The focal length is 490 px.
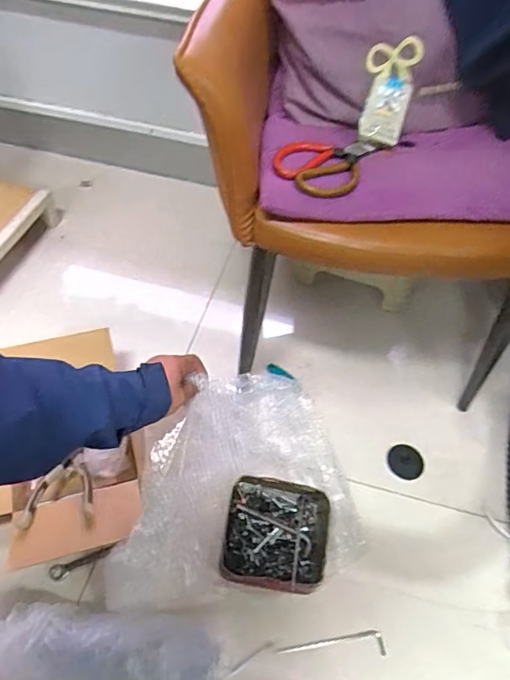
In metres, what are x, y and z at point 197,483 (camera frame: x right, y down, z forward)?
(-0.089, 0.221, 0.753)

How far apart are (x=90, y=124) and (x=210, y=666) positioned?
1249 mm

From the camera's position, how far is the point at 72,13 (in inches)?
43.13

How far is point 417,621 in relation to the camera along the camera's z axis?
0.74 metres

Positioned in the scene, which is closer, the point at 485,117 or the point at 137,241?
the point at 485,117

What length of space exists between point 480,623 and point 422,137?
716 mm

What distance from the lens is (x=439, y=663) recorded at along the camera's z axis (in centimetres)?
71.0

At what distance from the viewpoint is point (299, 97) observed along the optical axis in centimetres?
68.8

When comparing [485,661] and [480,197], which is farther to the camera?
[485,661]

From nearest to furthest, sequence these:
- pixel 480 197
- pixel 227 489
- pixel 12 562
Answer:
pixel 480 197, pixel 12 562, pixel 227 489

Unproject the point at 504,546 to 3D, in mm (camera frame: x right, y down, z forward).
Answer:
(408, 337, 803)

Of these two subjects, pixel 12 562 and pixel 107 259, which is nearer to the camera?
pixel 12 562

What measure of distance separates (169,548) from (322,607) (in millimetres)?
250

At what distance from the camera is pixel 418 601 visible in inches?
29.65

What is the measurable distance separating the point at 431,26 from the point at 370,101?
11.0 centimetres

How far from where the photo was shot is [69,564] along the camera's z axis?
30.23 inches

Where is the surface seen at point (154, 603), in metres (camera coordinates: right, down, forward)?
(-0.144, 0.380, 0.708)

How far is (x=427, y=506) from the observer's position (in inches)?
33.21

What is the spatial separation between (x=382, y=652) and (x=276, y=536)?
8.56 inches

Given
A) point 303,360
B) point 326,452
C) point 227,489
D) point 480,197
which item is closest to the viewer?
point 480,197

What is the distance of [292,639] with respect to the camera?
0.72 metres

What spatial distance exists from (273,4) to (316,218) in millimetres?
272

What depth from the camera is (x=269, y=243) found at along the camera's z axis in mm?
652
